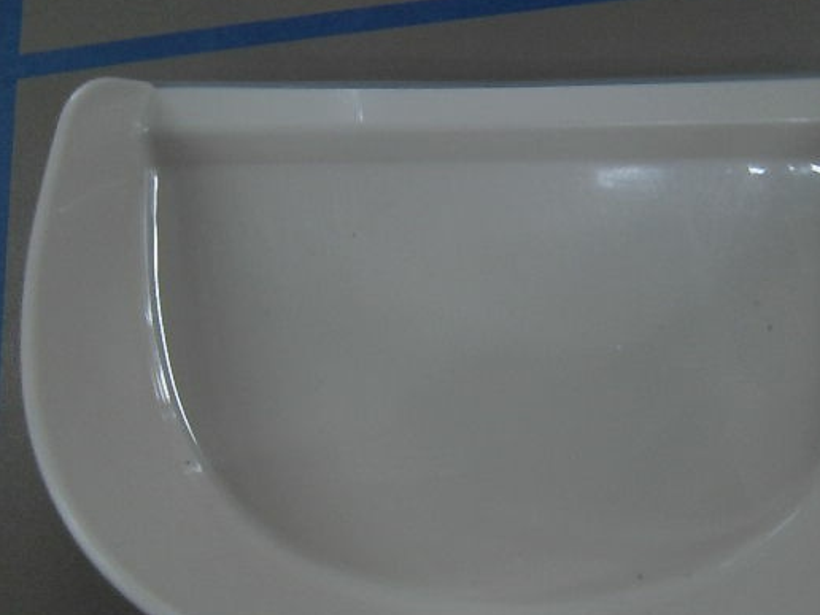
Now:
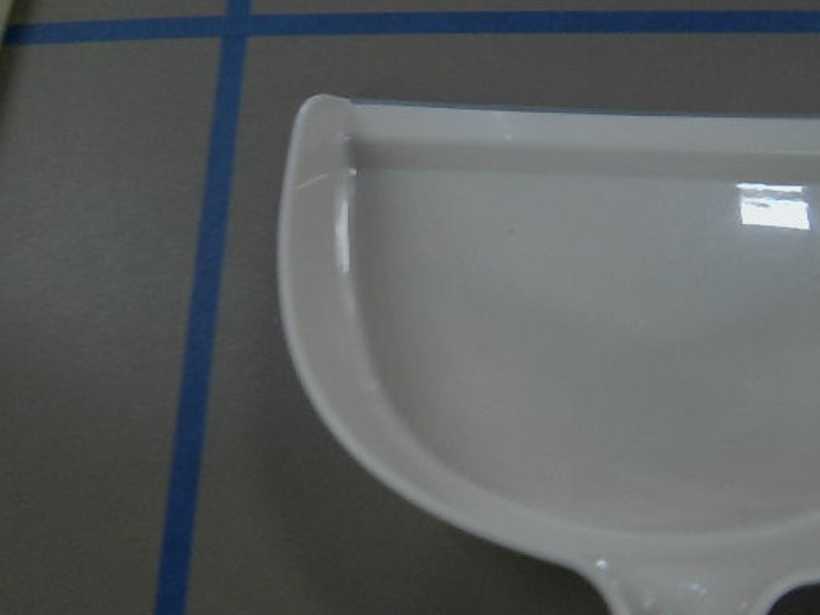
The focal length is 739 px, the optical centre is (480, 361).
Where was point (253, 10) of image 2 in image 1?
[23, 48]
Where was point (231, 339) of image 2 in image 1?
[17, 426]
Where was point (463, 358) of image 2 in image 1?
[278, 415]
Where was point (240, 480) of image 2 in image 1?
[38, 589]
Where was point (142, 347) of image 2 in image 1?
out of view
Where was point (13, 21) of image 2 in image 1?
out of view
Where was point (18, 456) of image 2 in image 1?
out of view
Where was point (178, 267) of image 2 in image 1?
out of view
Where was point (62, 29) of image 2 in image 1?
out of view
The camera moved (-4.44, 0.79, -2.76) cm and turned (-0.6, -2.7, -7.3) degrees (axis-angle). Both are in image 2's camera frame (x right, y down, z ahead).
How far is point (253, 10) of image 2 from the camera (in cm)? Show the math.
Same point in image 1: (23, 48)
Lens distortion: small
With the camera's turn undone = (23, 48) rotated by (0.6, 2.7, 7.3) degrees = (110, -5)
Disparity in x = 110 − 253 = -143 px
Pixels from centre = 110 − 480 = -370 px
Depth = (focal length × move right − pixels from centre × move ahead) / disparity = (739 × (-4.44) − (-370) × (-2.76)) / (-143) = (-3281.16 − 1021.2) / (-143) = -4302.36 / (-143) = 30.1 cm
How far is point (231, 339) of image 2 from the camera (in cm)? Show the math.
Same point in image 1: (17, 426)
Lens distortion: small
With the camera's turn undone = (17, 426) rotated by (0.6, 2.7, 7.3) degrees = (60, 361)
Disparity in x = 60 − 231 = -171 px
Pixels from centre = 60 − 480 = -420 px
Depth = (focal length × move right − pixels from centre × move ahead) / disparity = (739 × (-4.44) − (-420) × (-2.76)) / (-171) = (-3281.16 − 1159.2) / (-171) = -4440.36 / (-171) = 26.0 cm
